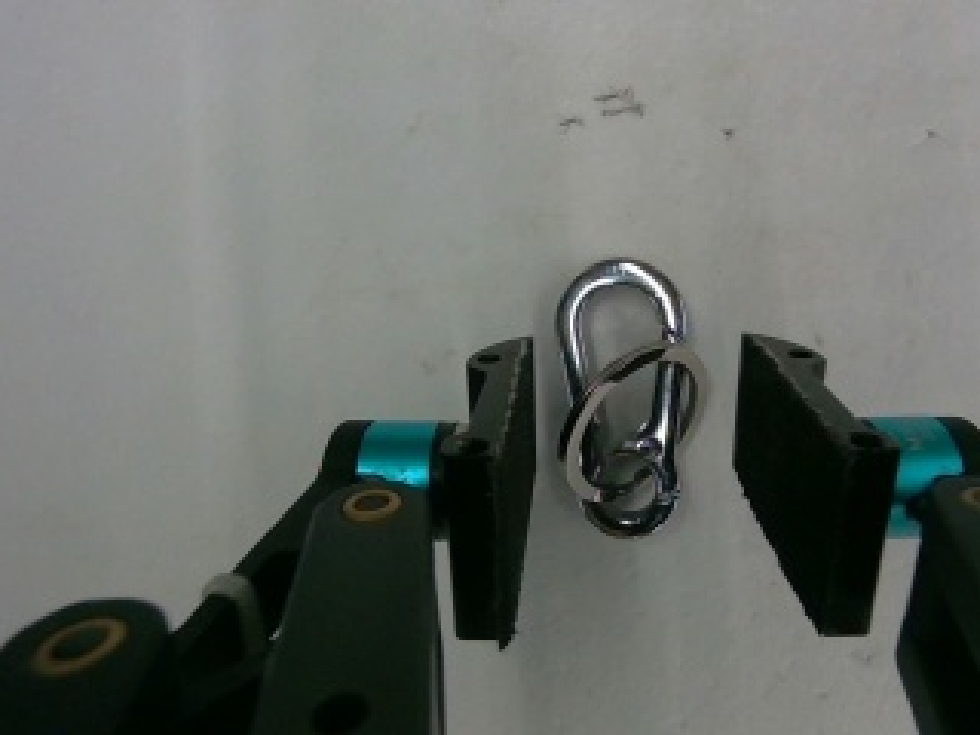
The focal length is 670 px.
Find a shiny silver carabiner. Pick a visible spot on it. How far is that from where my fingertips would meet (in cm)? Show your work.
Where the fingertips would meet: pixel (621, 405), depth ~ 11.2 cm
Shiny silver carabiner: pixel (607, 470), depth ~ 11.9 cm
Ahead = object depth - fingertip depth = 11.9 - 11.2 = 0.7 cm
Right of the fingertips ~ -0.2 cm
Down from the fingertips ~ 1.2 cm
Total distance = sqrt(ahead**2 + right**2 + down**2) = sqrt(0.7**2 + (-0.2)**2 + 1.2**2) = 1.4 cm
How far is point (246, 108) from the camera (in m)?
0.127
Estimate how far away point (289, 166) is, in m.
0.126
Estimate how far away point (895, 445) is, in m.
0.066
